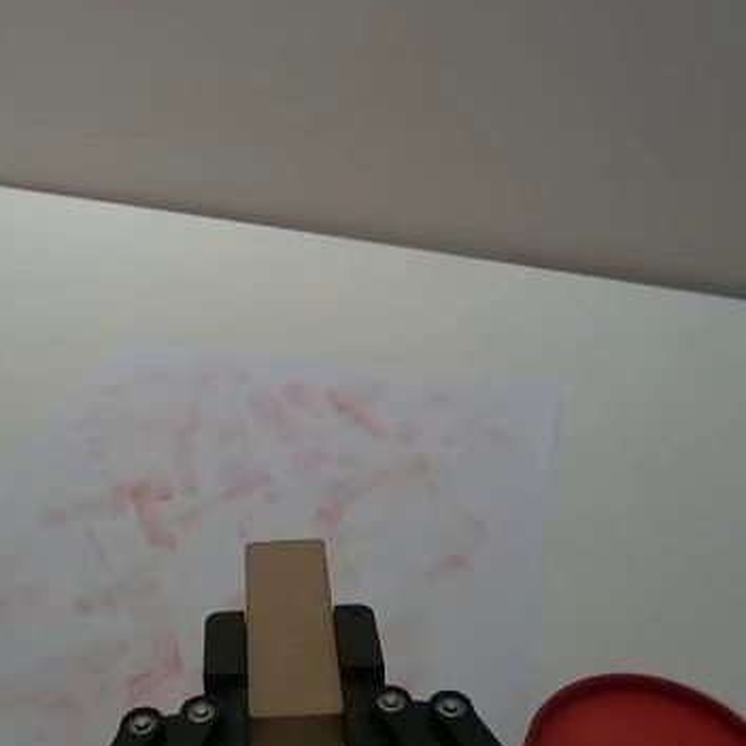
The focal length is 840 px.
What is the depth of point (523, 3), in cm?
43.4
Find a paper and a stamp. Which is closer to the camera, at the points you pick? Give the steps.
Paper: pixel (185, 504), depth ≈ 31.3 cm
Stamp: pixel (290, 664), depth ≈ 15.3 cm
Comparison: 15.3 < 31.3
Closer to the camera: stamp
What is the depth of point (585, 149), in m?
0.450
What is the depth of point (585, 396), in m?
0.358
